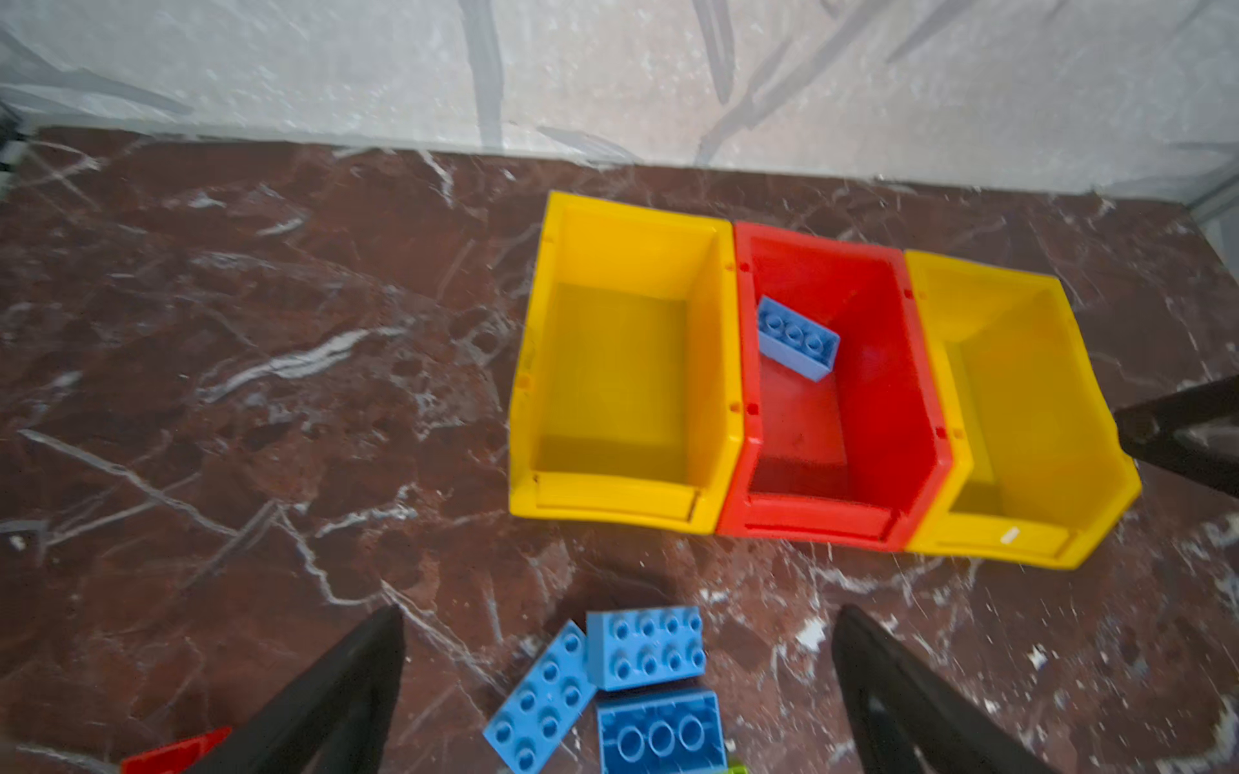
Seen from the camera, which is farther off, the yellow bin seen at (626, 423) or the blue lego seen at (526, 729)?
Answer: The yellow bin
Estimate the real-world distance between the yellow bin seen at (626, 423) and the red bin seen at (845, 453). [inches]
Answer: 6.4 in
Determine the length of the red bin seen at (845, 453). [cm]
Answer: 18.3 cm
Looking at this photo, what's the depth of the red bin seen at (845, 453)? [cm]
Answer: 31.9 cm
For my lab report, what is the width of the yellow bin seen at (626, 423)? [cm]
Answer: 12.1 cm
